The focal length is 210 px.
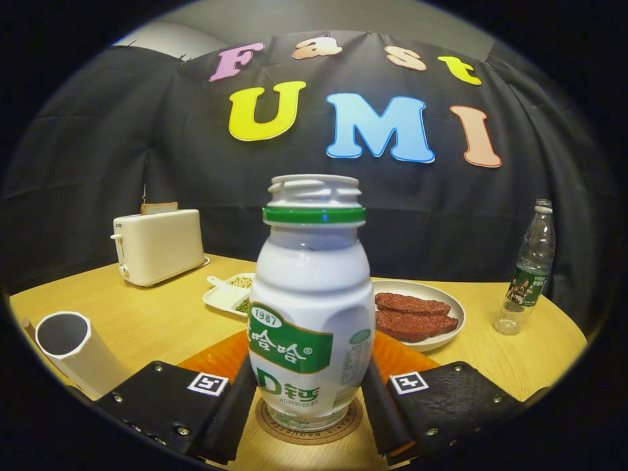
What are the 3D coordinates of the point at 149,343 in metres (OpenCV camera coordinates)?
(-0.204, 0.150, 0.172)

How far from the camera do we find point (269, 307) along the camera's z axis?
72mm

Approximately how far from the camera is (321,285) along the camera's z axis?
70mm

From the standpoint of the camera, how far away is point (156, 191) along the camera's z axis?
0.80m

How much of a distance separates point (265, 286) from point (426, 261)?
0.63 metres

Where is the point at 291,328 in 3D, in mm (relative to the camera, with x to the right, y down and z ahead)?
(-8, 37, 68)

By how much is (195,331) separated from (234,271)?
263mm

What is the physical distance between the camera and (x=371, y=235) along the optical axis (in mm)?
614

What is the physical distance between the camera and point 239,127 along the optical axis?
2.209ft

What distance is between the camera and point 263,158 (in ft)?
2.17

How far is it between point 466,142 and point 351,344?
0.76 m

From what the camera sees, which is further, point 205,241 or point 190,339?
point 205,241

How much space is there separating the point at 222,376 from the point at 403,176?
649 millimetres

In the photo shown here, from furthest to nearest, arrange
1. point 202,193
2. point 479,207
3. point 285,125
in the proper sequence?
point 202,193 → point 285,125 → point 479,207

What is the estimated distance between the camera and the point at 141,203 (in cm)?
81.0

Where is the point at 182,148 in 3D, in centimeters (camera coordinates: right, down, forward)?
(-57.7, -45.0, 74.2)

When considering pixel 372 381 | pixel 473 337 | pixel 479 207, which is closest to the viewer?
pixel 372 381

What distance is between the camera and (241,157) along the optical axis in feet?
2.23

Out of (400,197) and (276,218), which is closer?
(276,218)

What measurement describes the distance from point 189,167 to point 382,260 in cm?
83.4

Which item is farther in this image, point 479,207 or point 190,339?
point 479,207

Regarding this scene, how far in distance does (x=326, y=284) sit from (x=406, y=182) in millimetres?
604

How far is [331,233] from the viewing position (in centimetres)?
7.3
